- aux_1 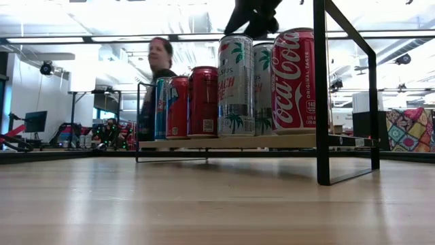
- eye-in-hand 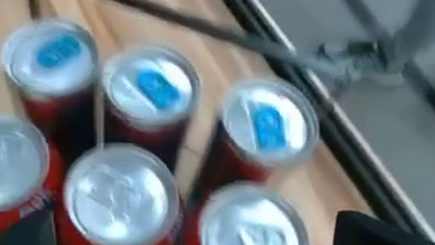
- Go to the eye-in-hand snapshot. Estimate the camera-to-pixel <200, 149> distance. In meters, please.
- about 0.43 m
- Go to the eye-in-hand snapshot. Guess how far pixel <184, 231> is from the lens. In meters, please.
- about 0.23 m
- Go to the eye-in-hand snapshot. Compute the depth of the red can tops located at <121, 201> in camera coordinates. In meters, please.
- about 0.22 m
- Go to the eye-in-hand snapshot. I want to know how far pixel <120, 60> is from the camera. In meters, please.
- about 0.25 m
